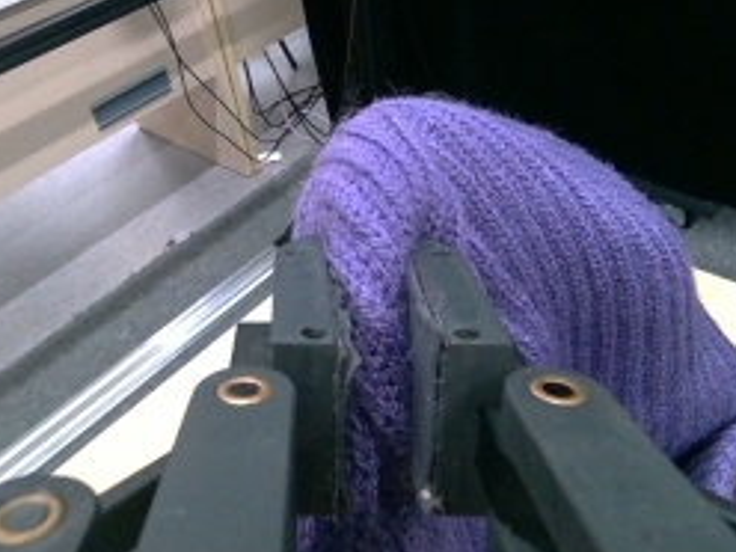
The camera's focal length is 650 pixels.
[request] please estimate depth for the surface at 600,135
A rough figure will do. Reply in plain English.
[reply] 1.5 m or so.
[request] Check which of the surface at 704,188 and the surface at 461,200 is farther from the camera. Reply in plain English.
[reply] It would be the surface at 704,188.
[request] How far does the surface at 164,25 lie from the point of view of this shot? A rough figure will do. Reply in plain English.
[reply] About 1.4 m.
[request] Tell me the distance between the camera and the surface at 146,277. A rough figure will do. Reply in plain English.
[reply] I'd say 1.5 m.
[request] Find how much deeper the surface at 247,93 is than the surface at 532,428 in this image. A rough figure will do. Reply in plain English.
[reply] Around 1.7 m deeper.
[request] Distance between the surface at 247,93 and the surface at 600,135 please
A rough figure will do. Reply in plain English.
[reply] Best guess: 0.9 m.
